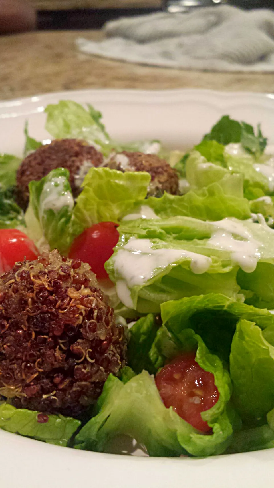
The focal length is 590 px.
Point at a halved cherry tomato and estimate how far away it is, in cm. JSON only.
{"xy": [187, 390], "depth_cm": 19.5}
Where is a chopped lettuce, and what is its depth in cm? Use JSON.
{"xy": [157, 418], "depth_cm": 18.7}
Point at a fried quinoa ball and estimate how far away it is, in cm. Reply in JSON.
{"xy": [55, 159], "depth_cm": 28.7}
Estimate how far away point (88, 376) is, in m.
0.193
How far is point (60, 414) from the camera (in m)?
0.193
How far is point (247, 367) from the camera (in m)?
0.194
